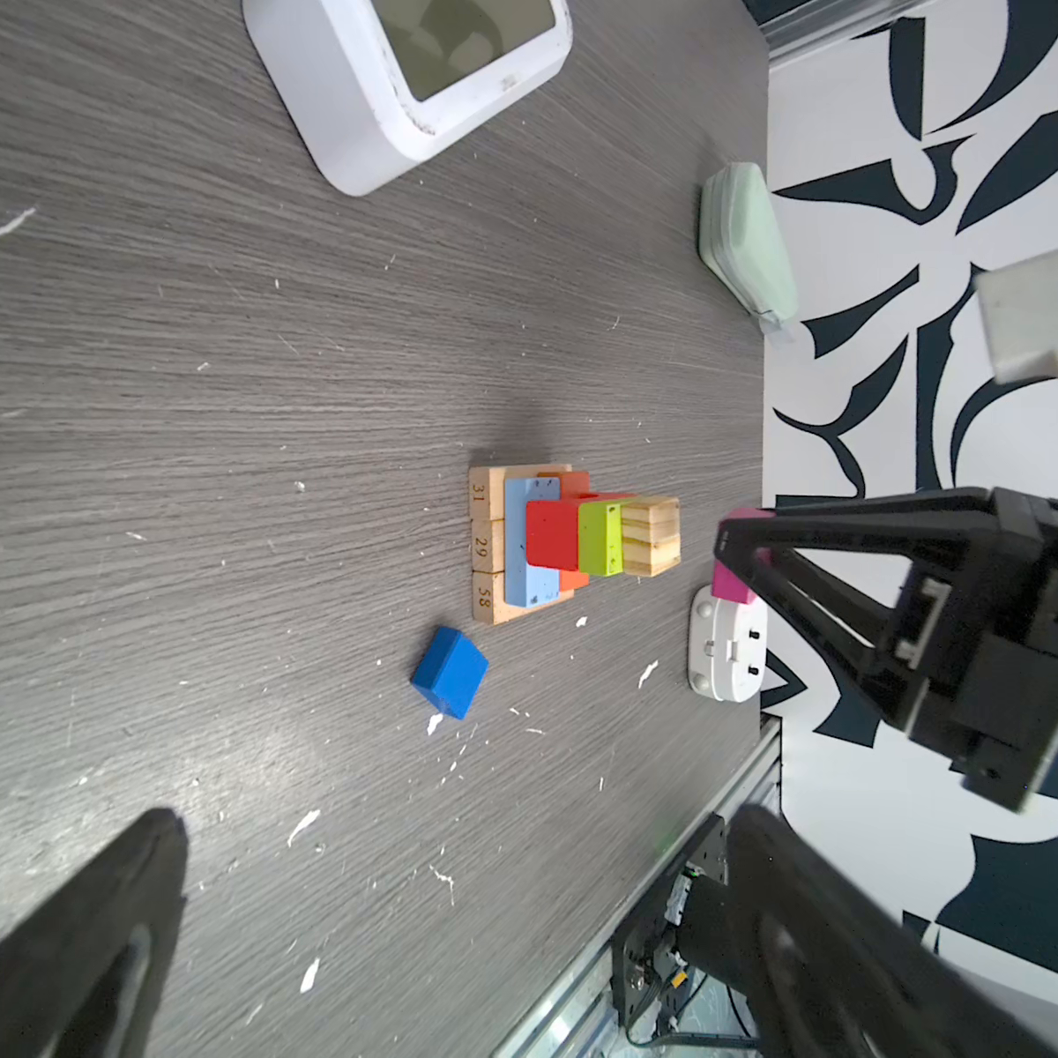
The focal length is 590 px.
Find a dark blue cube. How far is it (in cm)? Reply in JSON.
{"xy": [448, 677], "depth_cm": 27.4}
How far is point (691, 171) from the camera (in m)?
0.50
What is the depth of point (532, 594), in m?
0.30
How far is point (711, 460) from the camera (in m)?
0.55
